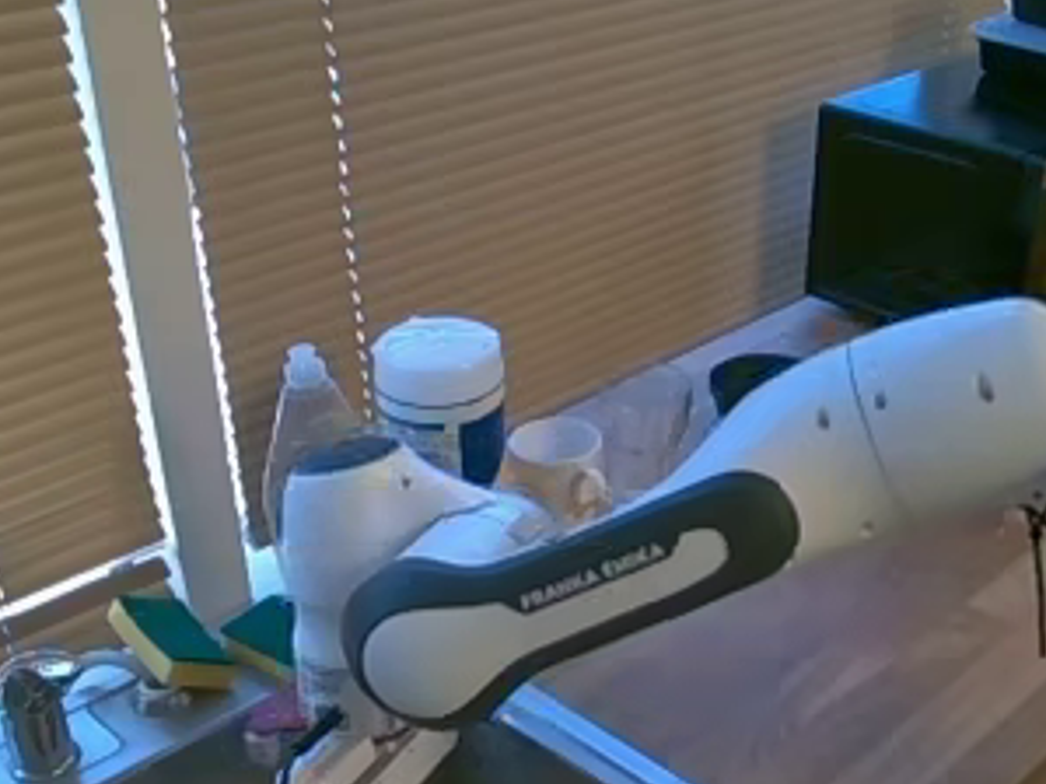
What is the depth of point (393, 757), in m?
0.928
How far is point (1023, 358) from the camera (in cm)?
70.7
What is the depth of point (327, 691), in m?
0.876
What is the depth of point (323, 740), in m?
0.866
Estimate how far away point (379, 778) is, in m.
0.912
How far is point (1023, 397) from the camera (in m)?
0.707
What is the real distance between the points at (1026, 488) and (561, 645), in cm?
26.4
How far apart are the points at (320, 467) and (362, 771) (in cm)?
20.0
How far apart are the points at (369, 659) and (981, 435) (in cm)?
34.3
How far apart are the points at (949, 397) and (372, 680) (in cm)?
34.1
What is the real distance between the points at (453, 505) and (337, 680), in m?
0.133
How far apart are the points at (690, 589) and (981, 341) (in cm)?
19.5
